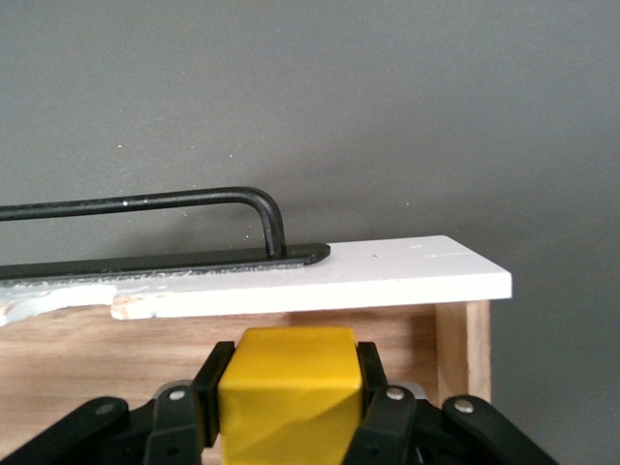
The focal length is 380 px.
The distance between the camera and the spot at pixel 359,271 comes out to 141 mm.
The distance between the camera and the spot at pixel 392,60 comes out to 288 mm.
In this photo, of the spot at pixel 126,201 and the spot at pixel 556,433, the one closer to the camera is the spot at pixel 126,201.
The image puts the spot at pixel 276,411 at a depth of 119 mm.
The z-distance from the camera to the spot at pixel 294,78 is 293 mm.
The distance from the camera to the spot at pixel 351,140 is 300 mm.
